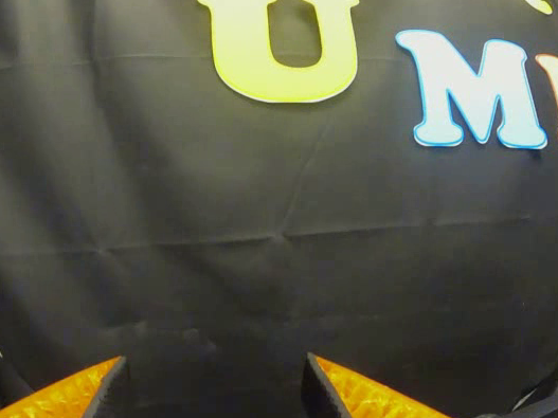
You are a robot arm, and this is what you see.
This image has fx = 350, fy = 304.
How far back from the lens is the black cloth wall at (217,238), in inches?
24.0 in
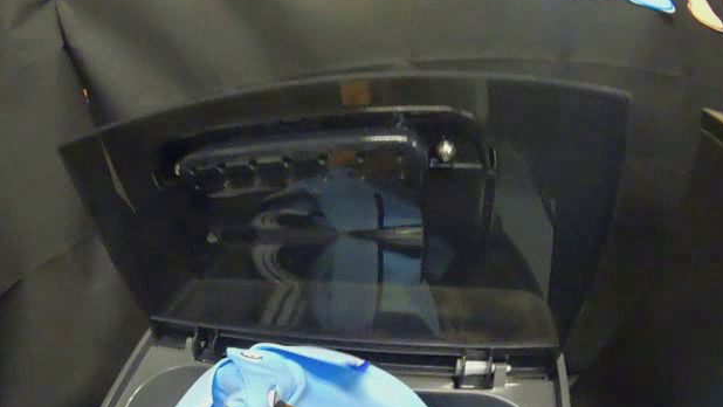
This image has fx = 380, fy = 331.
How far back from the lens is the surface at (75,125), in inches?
21.2 in
